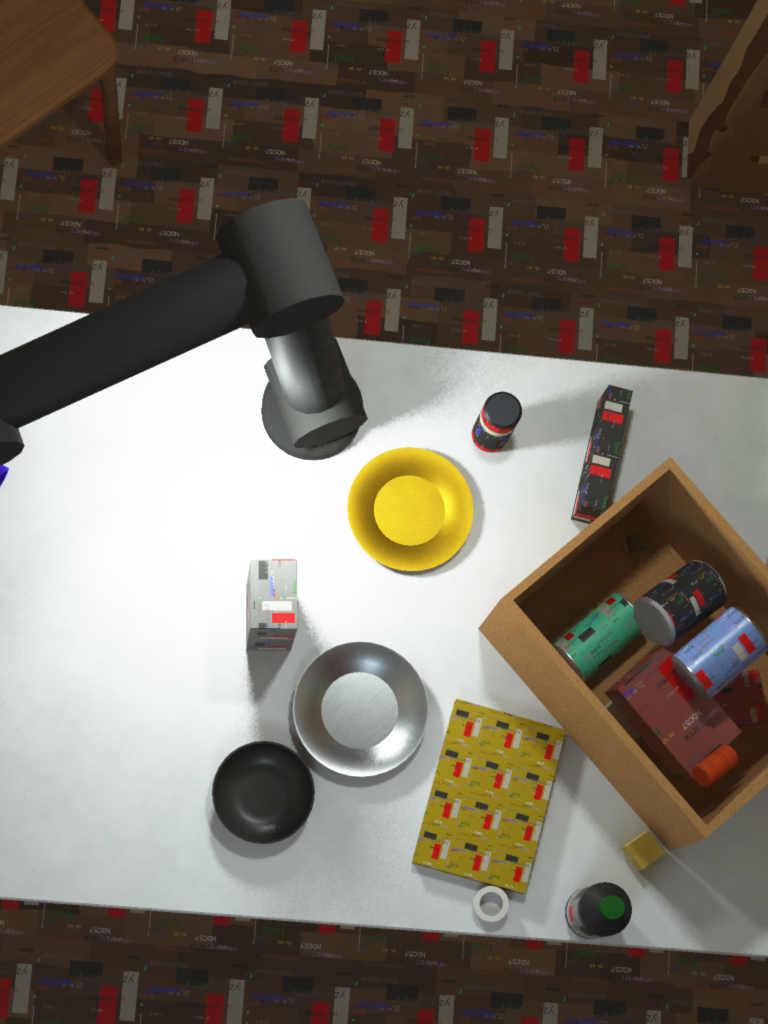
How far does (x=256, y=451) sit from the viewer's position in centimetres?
304.8

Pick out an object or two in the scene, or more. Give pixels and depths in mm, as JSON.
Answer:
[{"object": "book", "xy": [489, 796], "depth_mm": 2949}, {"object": "box", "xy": [671, 713], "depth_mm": 2869}]

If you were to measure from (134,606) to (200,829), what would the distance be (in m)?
0.32

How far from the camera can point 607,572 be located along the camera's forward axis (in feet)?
10.01

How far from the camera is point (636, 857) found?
293.0cm

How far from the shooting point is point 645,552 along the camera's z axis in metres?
3.06

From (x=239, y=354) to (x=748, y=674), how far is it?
0.84m

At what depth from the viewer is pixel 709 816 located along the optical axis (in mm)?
2839

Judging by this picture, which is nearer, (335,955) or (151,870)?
(151,870)

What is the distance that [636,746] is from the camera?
9.116ft

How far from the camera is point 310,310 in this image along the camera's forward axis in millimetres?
2376

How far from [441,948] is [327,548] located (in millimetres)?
1087

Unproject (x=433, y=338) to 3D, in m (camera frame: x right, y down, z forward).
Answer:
(0.093, -0.325, 4.076)

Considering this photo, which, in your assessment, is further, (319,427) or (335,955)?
(335,955)

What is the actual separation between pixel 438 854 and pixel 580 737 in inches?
9.80

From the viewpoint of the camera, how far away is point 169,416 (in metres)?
3.05

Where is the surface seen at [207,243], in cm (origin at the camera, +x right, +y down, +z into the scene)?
(-33.1, -50.3, 407.8)

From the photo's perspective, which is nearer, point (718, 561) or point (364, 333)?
point (718, 561)
